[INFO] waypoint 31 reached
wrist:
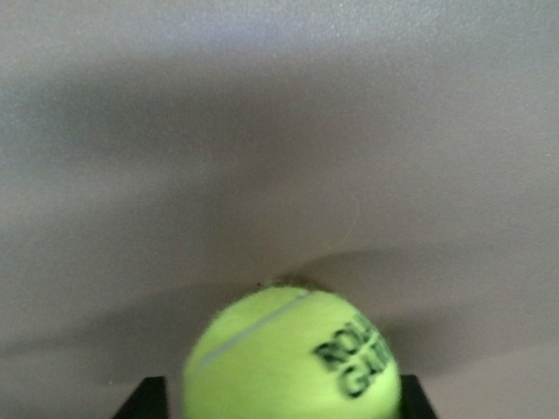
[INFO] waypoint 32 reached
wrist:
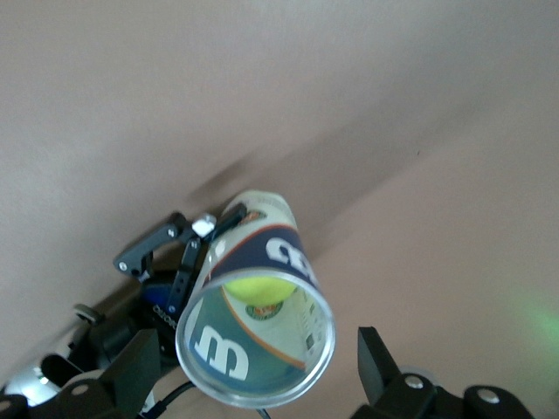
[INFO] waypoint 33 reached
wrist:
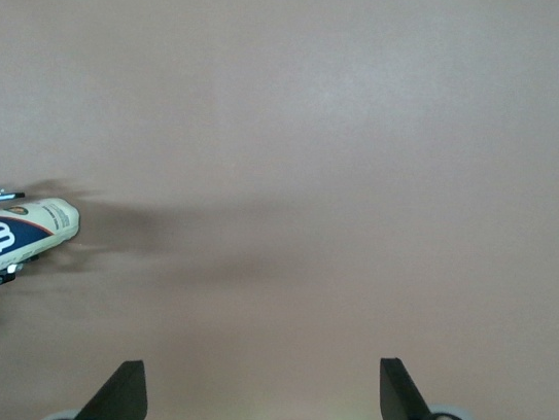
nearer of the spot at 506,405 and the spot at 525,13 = spot at 525,13
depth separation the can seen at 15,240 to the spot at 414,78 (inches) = 4
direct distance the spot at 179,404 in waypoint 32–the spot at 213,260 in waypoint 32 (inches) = 13
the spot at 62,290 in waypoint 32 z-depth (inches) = 14
